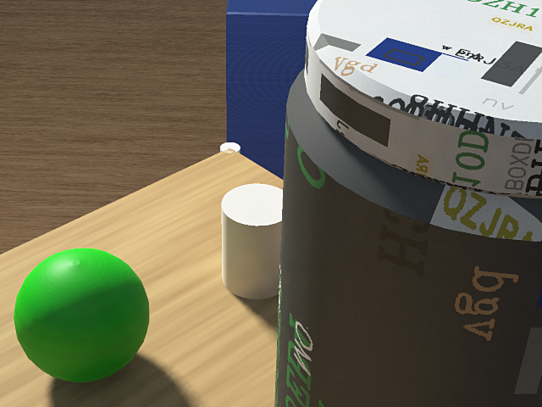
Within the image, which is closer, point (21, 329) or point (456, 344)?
point (456, 344)

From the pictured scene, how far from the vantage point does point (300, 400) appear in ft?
0.700

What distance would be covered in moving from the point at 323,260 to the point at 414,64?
0.142 ft

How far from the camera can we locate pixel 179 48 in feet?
12.145

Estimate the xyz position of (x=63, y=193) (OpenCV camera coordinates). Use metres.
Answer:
(-0.641, -0.030, 2.870)

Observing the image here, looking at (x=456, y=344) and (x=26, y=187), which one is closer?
(x=456, y=344)

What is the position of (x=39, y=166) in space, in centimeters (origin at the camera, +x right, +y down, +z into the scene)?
(-74.7, -11.9, 298.9)

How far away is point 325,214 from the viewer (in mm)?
178

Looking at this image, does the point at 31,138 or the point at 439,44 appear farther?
the point at 31,138

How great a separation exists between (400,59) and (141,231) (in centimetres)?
19.4

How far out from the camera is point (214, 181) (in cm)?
37.2

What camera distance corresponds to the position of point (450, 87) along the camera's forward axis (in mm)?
159

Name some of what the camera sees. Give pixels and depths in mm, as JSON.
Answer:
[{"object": "ball", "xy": [81, 315], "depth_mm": 258}]

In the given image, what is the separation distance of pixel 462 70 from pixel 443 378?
5.9 cm

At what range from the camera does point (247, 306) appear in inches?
12.29

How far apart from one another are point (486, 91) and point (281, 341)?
0.087 meters

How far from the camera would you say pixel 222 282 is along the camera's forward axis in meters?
0.322

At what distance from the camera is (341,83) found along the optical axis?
166 millimetres
